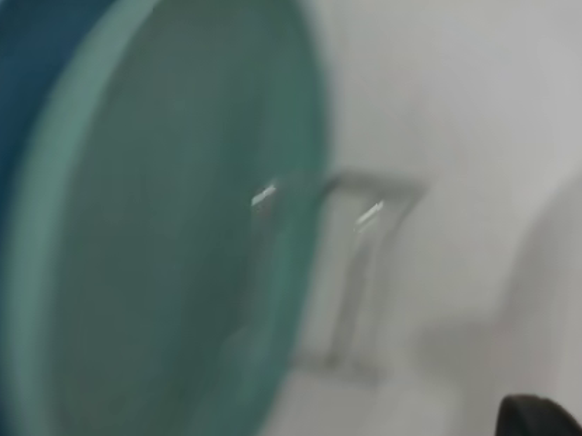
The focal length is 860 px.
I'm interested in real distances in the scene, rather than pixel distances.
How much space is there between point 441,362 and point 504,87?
0.120 m

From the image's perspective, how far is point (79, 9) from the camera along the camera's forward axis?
26.1 cm

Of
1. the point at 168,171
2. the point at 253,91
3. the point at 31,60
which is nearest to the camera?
the point at 31,60

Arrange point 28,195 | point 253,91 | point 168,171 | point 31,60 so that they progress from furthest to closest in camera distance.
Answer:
1. point 253,91
2. point 168,171
3. point 31,60
4. point 28,195

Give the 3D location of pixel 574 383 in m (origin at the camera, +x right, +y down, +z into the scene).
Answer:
(0.115, 0.068, 0.354)

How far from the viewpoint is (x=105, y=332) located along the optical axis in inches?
10.45

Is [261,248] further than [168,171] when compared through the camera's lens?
Yes

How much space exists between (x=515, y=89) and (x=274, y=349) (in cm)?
15.1

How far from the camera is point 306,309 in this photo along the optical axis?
0.388m

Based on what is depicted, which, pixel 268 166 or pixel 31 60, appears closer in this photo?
pixel 31 60

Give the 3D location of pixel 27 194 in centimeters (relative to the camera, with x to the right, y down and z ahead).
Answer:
(-6.5, -0.6, 21.0)

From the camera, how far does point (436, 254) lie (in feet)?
1.225

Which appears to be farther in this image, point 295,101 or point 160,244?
point 295,101

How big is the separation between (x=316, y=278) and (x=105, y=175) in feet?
0.540

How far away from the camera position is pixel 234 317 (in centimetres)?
36.0

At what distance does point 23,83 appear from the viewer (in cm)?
24.2

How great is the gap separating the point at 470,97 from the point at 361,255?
3.23 inches

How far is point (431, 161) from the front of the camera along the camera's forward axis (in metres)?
0.377

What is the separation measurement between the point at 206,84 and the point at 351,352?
14.7cm

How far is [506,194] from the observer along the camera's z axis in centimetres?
36.8

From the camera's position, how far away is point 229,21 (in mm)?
292

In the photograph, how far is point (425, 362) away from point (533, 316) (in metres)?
0.048

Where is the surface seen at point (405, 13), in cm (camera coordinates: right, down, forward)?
(5.0, -9.0, 38.7)
